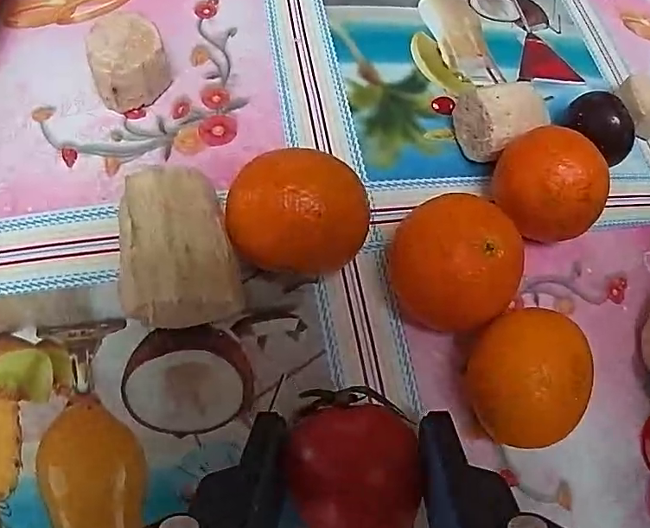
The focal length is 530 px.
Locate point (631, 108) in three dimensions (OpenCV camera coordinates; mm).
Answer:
(125, -66, 186)

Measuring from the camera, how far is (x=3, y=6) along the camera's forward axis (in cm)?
17.0

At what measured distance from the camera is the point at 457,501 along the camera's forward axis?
3.24 inches

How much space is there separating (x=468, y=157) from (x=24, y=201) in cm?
14.1

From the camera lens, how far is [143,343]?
131 mm

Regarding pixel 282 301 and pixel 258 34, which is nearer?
pixel 282 301

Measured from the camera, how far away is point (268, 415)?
11.1 cm

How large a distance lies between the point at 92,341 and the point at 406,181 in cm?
10.3

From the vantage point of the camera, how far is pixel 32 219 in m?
0.139

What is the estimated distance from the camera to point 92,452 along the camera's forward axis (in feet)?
0.387

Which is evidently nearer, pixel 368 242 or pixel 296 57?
pixel 368 242

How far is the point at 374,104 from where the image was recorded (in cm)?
17.4

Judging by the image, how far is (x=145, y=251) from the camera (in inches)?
4.45

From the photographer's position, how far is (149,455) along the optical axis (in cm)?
12.0

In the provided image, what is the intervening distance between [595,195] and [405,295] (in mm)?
64

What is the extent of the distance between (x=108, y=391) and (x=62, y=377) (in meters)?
0.013

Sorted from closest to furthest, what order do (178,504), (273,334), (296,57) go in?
1. (178,504)
2. (273,334)
3. (296,57)

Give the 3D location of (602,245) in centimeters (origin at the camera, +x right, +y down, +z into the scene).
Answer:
(9.7, -0.7, 16.8)

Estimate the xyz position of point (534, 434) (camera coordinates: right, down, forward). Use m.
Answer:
(0.050, 0.041, 0.116)

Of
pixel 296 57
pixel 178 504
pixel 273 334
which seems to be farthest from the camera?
pixel 296 57

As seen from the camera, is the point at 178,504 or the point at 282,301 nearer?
the point at 178,504

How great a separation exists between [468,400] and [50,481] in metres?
0.113

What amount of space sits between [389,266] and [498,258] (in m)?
0.029
